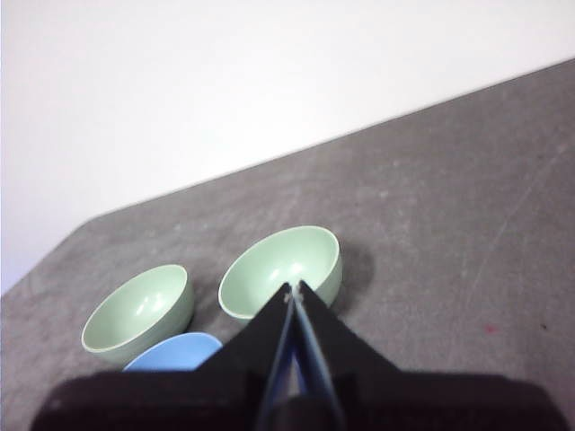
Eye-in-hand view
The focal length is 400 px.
> Distance of the blue ridged bowl at (175,351) from the lens? Round it.
Looks like 39 centimeters.
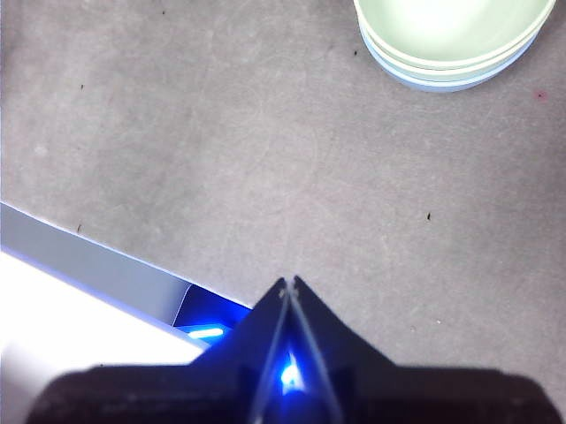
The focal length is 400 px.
> Distance of pixel (422,105) from the lens? Round it.
Looks like 35 centimeters.
